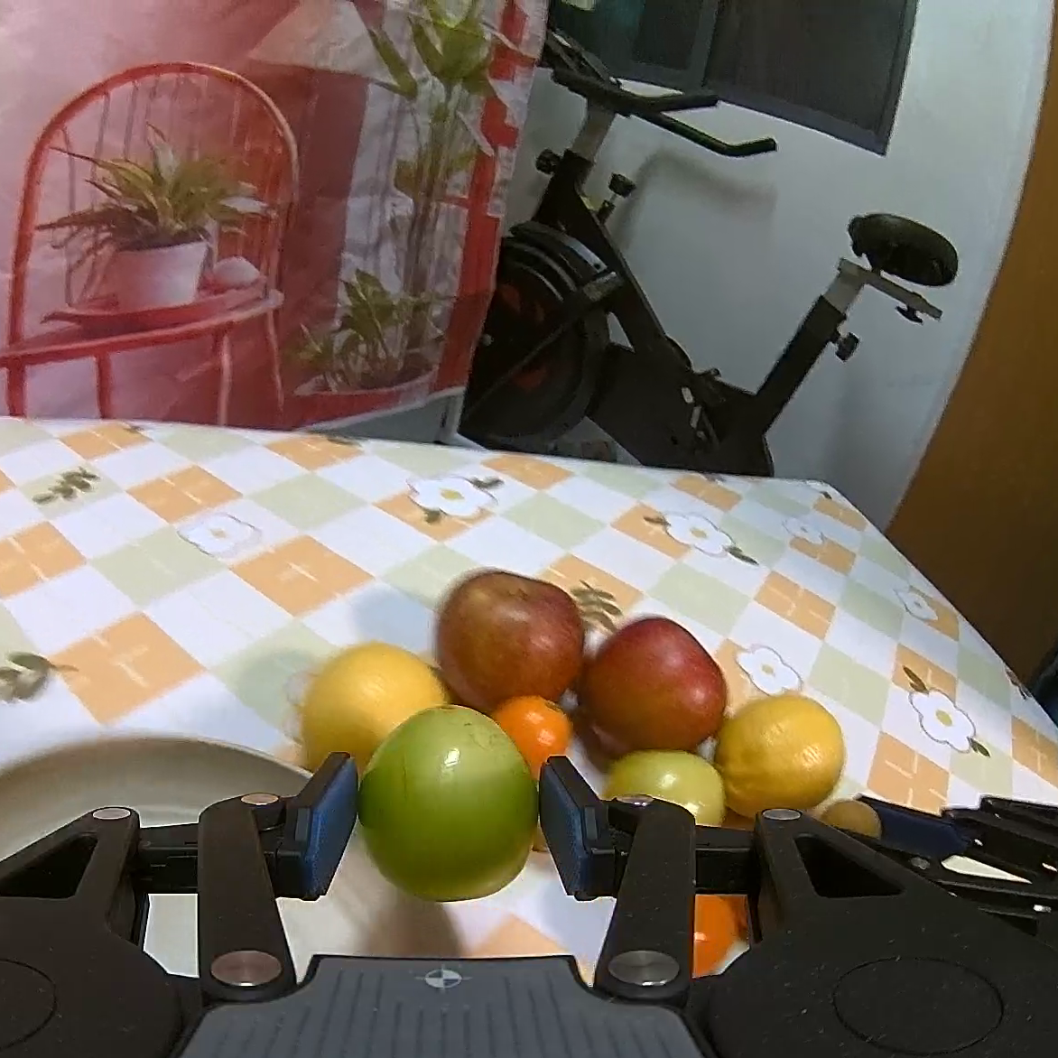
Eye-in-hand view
- In the real world, how wide is the green apple?
- 4.2 centimeters
- How far does the green apple lie from the point of view of this shot?
- 14.0 centimeters
- dist the beige plate near (97, 768) to the green apple near (450, 804)?
- 14.5 centimeters
- Give me the depth of the beige plate.
- 21.3 centimeters
